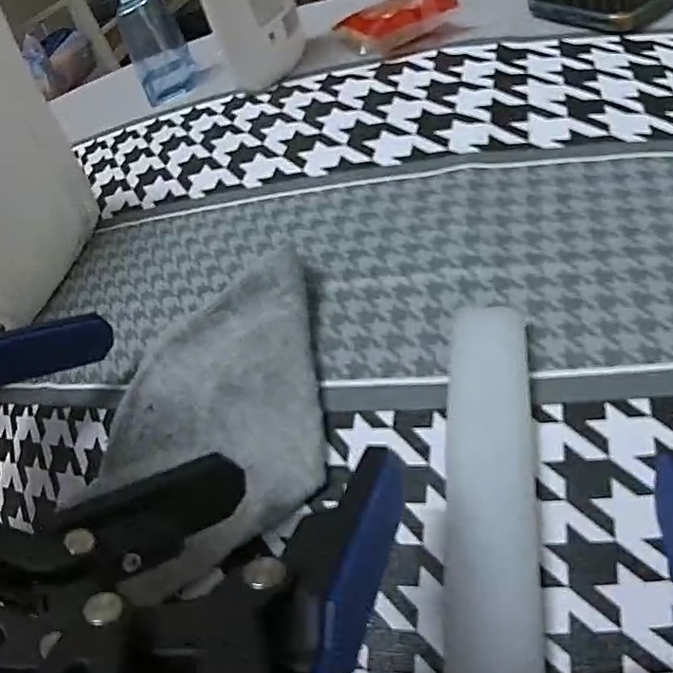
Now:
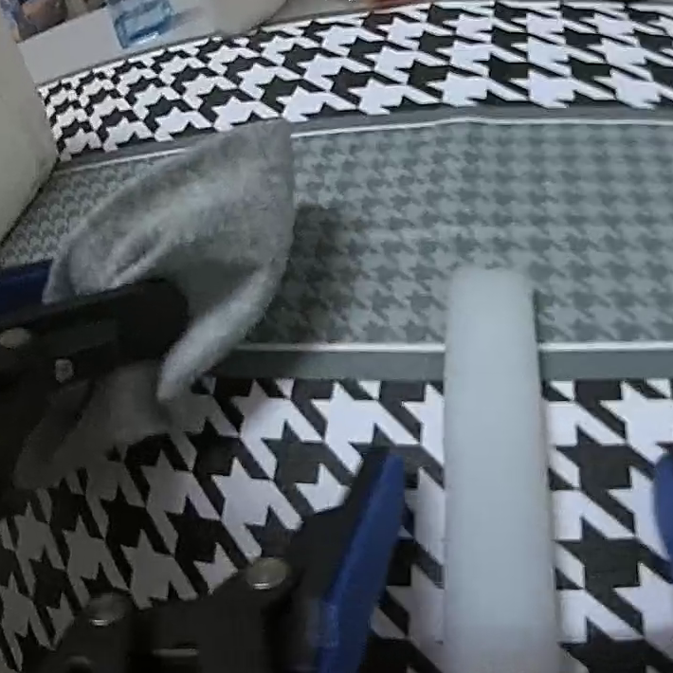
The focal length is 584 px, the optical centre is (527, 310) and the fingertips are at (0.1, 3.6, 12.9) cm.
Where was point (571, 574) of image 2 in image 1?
[556, 574]
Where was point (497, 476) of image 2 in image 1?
[488, 491]
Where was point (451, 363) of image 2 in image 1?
[452, 394]
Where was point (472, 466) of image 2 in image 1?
[466, 483]
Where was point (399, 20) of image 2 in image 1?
[408, 69]
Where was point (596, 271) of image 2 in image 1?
[586, 303]
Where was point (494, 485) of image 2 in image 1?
[487, 497]
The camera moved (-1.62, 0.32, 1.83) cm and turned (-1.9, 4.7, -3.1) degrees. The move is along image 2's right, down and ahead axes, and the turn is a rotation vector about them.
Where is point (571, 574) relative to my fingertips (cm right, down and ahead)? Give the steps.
Same point in image 1: (556, 574)
Lens distortion: large, but it mostly cancels out here
With the camera's turn undone = (556, 574) rotated by (1.9, -4.7, 3.1) degrees = (494, 551)
Disparity in x = 494 − 571 = -77 px
Pixels from centre = 494 − 527 = -33 px
Depth = (focal length × move right − pixels from centre × move ahead) / disparity = (584 × (-1.62) − (-33) × 1.83) / (-77) = (-946.08 − (-60.39)) / (-77) = -885.69 / (-77) = 11.5 cm
Right of the camera ≈ 0.9 cm
Down from the camera ≈ 5.6 cm
Offset = (right, down, depth) − fingertips = (0.9, 5.6, 11.5) − (0.1, 3.6, 12.9) = (0.8, 2.0, -1.4) cm
Between the fingers? maybe
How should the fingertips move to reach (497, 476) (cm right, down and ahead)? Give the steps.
Same point in image 1: (488, 491)
Lens distortion: small
With the camera's turn undone = (488, 491) rotated by (1.9, -4.7, 3.1) degrees = (431, 468)
Disparity in x = 431 − 497 = -66 px
Pixels from centre = 431 − 527 = -96 px
Depth = (focal length × move right − pixels from centre × move ahead) / disparity = (584 × (-1.62) − (-96) × 1.83) / (-66) = (-946.08 − (-175.68)) / (-66) = -770.4 / (-66) = 11.7 cm
Right of the camera = (x − centre x) × depth / focal length = (497 − 527) × 11.7 / 584 = -0.6 cm
Down from the camera = (y − centre y) × depth / focal length = (476 − 310) × 11.7 / 584 = 3.3 cm
Offset = (right, down, depth) − fingertips = (-0.6, 3.3, 11.7) − (0.1, 3.6, 12.9) = (-0.7, -0.3, -1.2) cm
Between the fingers? yes
